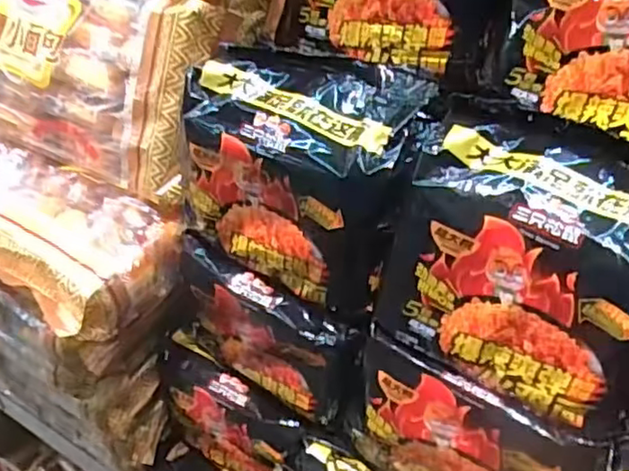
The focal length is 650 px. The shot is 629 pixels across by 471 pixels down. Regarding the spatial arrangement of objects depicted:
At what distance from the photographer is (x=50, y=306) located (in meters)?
0.582

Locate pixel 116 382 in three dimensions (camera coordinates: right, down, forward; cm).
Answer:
(-20.6, 15.3, 67.7)

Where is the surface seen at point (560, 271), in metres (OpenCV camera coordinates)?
(0.161, 0.023, 0.421)

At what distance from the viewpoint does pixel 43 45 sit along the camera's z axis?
2.070ft

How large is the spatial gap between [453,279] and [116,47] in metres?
0.389

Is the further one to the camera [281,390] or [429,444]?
[281,390]

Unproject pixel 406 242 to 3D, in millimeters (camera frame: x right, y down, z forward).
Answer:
(69, 5, 486)

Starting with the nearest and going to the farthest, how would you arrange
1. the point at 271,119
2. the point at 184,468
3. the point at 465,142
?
the point at 465,142 < the point at 271,119 < the point at 184,468

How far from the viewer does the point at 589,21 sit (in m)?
0.481

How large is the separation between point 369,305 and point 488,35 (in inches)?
9.64

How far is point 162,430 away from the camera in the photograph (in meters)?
0.774

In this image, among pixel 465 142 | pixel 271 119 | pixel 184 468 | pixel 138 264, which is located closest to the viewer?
pixel 465 142

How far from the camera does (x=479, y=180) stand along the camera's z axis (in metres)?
0.447

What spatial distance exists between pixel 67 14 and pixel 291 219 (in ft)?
1.037

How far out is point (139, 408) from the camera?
2.352 ft

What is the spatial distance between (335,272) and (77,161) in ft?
0.992

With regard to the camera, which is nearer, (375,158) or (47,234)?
(375,158)

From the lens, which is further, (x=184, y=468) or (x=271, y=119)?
(x=184, y=468)

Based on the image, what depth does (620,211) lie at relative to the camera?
42.0cm

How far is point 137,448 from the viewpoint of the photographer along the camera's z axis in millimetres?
741

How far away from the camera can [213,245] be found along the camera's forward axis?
0.588 metres

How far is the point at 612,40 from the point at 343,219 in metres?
0.242
